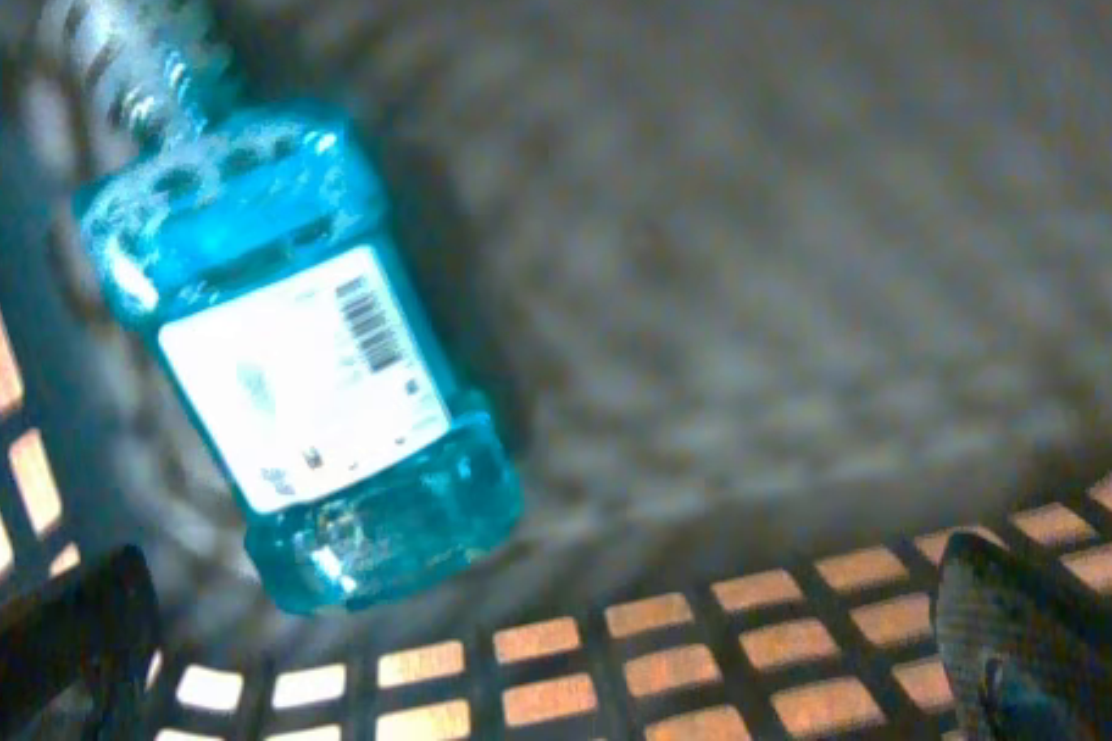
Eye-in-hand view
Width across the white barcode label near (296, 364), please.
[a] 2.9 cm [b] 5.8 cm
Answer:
[b] 5.8 cm
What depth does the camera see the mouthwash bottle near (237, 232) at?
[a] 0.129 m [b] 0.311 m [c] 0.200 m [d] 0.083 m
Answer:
[c] 0.200 m
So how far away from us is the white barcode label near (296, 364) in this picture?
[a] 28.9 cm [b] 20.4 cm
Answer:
[b] 20.4 cm
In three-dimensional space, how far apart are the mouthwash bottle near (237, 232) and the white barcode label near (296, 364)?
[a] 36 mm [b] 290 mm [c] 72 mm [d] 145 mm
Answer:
[a] 36 mm
